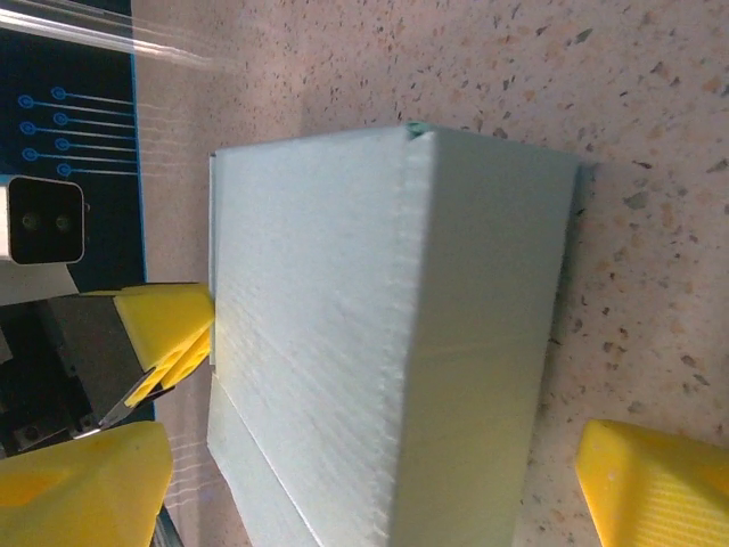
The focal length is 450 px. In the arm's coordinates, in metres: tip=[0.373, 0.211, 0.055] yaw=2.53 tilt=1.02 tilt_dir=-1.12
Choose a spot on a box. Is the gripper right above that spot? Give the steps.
Box: pixel (330, 320)
Spot straight below the gripper: (372, 443)
Gap right in the picture: about -0.014 m
Gap up in the picture: about 0.025 m
Picture right, in the arm's axes = (cos(yaw), sin(yaw)) = (cos(2.53), sin(2.53)) = (-0.819, 0.574)
Picture up, in the arm's axes = (-sin(yaw), cos(yaw)) = (-0.574, -0.819)
Move = gap right * picture right + gap up * picture up = -0.014 * (-0.819, 0.574) + 0.025 * (-0.574, -0.819) = (-0.003, -0.029) m
Target = tip + move = (0.373, 0.211) + (-0.003, -0.029) = (0.370, 0.182) m
Distance to move = sqrt((-0.003)^2 + (-0.029)^2) = 0.029 m
Lined up (within 0.02 m)? 0.029 >= 0.02, so no
